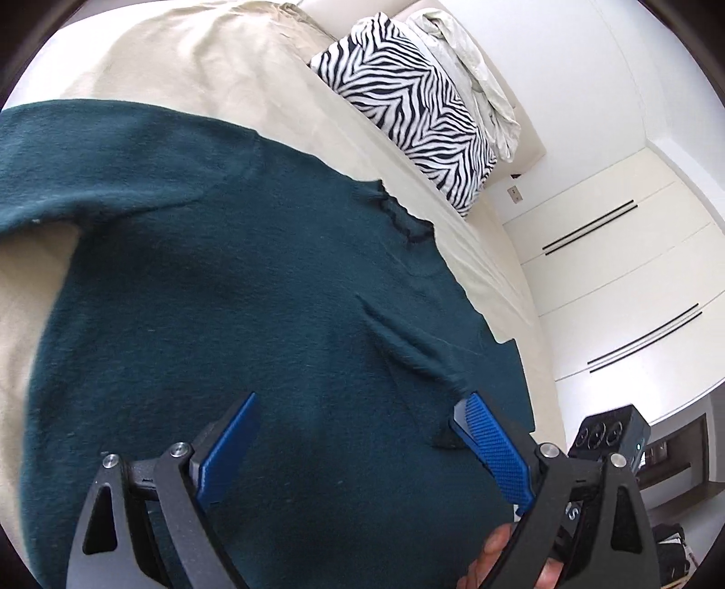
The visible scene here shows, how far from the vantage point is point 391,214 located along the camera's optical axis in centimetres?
30.1

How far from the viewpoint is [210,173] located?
0.148 metres

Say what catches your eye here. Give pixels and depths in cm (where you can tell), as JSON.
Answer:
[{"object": "beige bed", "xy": [191, 60]}, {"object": "long-sleeved sweater", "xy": [235, 290], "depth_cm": 13.8}, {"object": "zebra-striped pillow", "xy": [408, 104], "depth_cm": 50.9}]

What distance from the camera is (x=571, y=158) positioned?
4.885 ft

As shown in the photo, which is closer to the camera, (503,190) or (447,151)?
(447,151)

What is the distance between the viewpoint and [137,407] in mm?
81

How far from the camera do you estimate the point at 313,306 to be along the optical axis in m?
0.176

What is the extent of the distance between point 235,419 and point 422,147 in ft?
2.270

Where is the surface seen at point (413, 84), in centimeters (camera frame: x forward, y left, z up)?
(48.4, -11.9, 54.7)

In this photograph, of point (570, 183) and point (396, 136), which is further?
point (570, 183)

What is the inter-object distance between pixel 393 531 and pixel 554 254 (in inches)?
89.45

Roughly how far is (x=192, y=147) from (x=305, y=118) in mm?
205

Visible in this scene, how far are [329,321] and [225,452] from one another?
0.380 feet

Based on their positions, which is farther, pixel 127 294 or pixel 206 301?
pixel 206 301

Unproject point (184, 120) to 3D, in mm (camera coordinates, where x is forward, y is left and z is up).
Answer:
(139, 135, 147)

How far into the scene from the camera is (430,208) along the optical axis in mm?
493

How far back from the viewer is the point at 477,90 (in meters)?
0.614

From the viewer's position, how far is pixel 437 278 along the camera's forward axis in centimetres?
34.5
